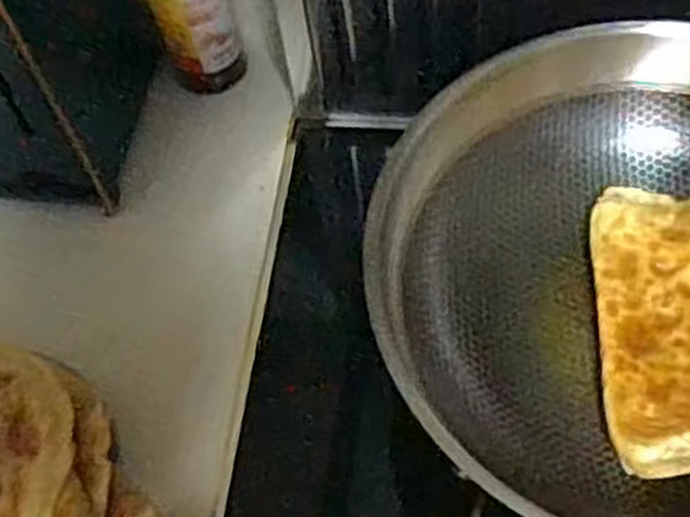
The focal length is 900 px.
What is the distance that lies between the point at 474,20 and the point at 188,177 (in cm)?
25.3

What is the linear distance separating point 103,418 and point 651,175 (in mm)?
379

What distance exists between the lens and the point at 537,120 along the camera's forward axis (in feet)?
1.90

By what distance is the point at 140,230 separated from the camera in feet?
2.28

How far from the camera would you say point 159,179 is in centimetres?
71.3

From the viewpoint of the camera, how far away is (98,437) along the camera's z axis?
52.8 cm

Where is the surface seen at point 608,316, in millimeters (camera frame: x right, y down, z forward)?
(160, 35, 542)

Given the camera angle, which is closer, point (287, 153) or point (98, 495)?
point (98, 495)

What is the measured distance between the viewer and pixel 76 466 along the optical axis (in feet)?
1.67

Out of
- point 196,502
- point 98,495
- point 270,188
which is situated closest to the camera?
point 98,495

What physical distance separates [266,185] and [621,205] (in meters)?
0.27

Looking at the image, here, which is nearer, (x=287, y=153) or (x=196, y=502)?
(x=196, y=502)

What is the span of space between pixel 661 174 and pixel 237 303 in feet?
1.00

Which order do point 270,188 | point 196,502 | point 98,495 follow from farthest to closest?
point 270,188 > point 196,502 > point 98,495

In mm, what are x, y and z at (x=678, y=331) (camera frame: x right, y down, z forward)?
(196, 43, 525)

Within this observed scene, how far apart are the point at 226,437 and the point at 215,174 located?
21.7 cm

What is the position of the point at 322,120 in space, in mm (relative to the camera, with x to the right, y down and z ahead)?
(-17, -112, 737)

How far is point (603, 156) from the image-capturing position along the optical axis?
58.8 cm

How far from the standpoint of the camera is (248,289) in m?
0.65

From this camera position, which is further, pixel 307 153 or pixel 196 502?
pixel 307 153

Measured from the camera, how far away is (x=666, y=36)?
18.08 inches

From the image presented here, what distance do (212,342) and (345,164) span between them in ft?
0.65

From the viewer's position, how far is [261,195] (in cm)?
69.4
